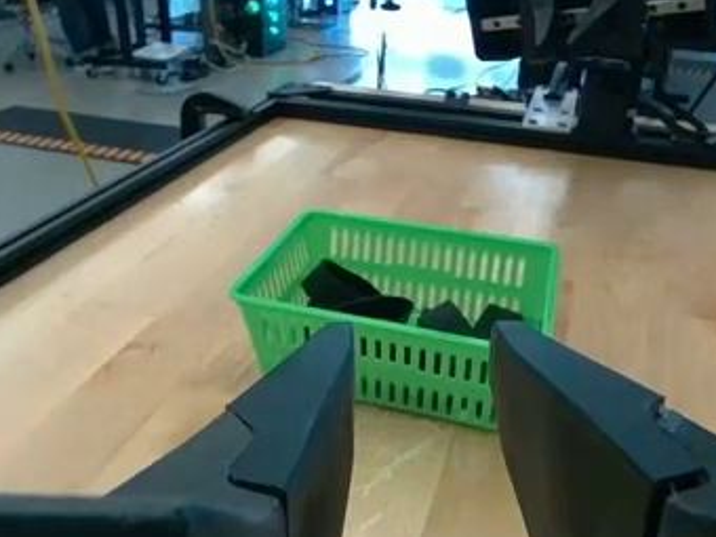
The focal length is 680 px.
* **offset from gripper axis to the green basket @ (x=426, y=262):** right: 0.028 m and down: 0.090 m
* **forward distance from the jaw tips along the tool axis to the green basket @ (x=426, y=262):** 0.274 m
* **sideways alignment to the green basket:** right: 0.028 m
